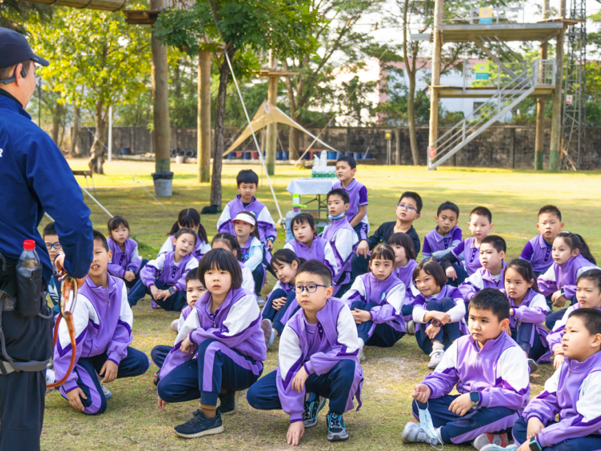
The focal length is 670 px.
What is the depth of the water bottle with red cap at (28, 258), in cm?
221.9
